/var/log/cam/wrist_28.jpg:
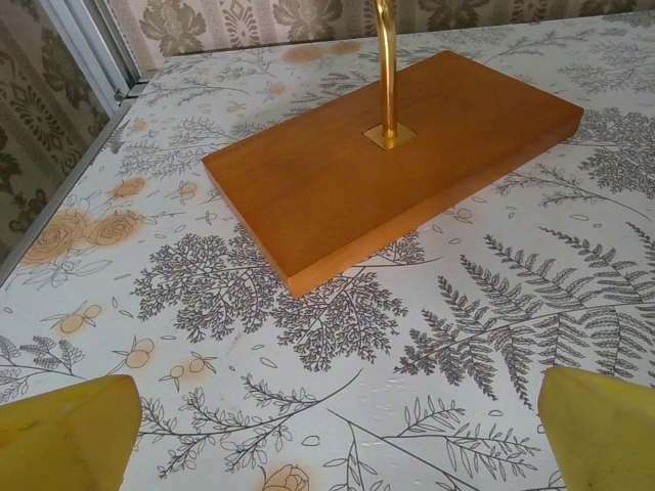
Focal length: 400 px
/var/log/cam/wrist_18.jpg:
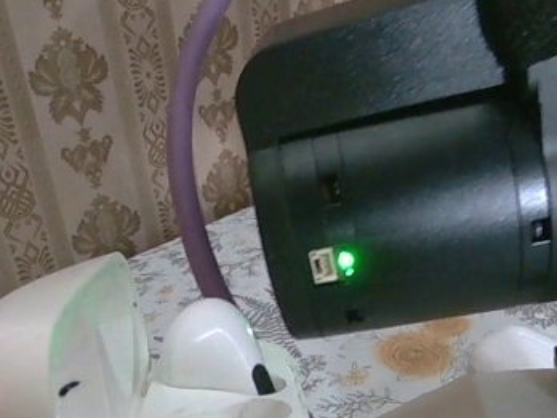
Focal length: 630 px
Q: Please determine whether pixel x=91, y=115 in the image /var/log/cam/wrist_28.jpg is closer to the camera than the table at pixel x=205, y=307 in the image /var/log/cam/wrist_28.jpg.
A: no
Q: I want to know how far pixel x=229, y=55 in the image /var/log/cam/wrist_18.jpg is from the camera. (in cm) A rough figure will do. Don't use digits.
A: sixty centimetres
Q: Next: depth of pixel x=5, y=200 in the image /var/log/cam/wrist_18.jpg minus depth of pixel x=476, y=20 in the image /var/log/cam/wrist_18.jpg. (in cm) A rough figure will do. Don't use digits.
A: thirty-six centimetres
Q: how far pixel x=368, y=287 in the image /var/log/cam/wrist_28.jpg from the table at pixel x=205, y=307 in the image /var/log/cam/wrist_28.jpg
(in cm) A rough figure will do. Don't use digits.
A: eight centimetres
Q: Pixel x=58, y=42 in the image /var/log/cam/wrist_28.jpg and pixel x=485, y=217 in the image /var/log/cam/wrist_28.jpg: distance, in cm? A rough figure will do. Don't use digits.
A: forty-two centimetres
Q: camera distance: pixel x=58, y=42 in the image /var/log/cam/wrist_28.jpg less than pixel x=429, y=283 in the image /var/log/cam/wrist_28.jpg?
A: no
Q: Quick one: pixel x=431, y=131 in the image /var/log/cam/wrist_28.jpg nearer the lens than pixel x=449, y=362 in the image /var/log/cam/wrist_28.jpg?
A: no
